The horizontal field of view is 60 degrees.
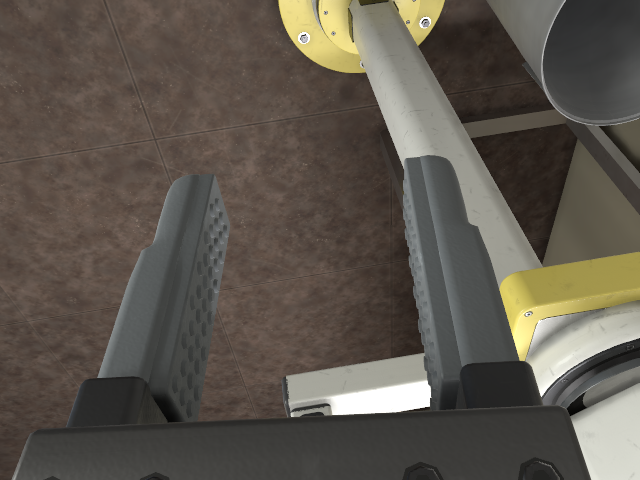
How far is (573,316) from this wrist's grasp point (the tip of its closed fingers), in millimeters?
283

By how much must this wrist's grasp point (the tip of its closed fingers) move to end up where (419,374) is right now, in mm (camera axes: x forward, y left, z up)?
(305, -79, -116)

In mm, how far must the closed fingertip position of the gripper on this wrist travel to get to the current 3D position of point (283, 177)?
1412

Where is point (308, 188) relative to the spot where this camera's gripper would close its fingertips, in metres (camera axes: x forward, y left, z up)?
(1.438, 0.031, 0.134)

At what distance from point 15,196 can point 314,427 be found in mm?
1608

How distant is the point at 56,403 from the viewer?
7.055 feet

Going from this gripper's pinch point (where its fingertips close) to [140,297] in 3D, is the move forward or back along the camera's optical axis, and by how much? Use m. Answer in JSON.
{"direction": "back", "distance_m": 0.030}

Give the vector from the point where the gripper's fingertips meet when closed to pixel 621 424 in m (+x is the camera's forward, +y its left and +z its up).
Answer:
(0.235, -0.199, -0.132)

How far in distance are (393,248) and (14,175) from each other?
1.09 m

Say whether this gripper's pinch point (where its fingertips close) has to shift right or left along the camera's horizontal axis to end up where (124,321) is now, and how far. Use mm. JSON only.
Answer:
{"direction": "left", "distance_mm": 32}

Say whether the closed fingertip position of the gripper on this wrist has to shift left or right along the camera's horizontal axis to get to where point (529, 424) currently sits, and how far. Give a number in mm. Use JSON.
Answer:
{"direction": "right", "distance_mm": 27}

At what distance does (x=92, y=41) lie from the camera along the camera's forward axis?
1205 mm

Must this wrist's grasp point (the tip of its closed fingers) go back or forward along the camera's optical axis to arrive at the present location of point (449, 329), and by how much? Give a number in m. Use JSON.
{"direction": "back", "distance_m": 0.040}

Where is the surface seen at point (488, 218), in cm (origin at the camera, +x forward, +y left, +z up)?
(62.9, -19.0, 2.4)

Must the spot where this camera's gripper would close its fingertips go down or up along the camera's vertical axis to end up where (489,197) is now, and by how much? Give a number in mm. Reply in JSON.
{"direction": "up", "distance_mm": 39}

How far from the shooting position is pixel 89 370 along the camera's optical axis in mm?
2030

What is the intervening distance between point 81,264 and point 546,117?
137.9 cm

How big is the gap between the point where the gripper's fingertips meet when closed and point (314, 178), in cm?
142.5

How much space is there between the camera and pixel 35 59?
121.6 cm

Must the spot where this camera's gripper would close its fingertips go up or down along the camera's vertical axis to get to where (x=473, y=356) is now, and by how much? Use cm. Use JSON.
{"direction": "down", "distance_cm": 2.9}
